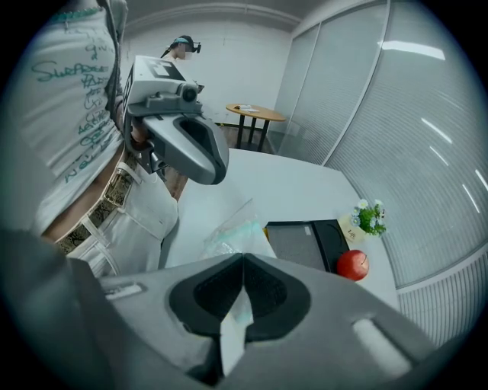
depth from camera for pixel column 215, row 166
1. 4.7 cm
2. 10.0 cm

2

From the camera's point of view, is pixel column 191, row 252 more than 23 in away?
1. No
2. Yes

1

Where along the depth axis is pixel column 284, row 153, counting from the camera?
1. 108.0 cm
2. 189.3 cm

2

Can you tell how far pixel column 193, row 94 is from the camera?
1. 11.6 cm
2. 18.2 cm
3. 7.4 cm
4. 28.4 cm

1

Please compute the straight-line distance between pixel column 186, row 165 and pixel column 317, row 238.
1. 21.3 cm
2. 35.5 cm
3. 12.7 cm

2

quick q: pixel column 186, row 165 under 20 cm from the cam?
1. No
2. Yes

2

